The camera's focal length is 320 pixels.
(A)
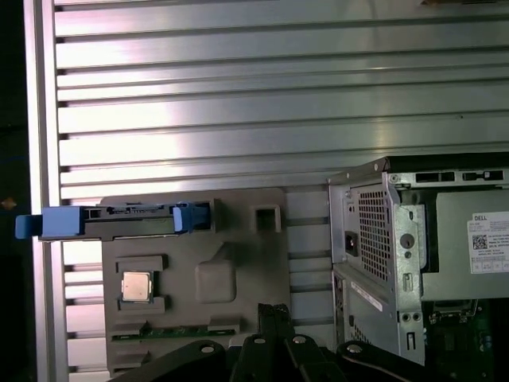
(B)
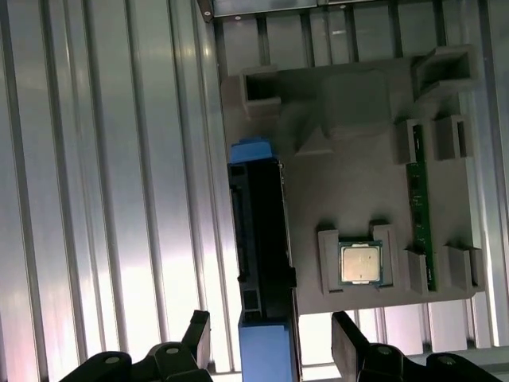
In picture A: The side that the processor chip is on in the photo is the left.
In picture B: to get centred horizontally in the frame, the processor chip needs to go left.
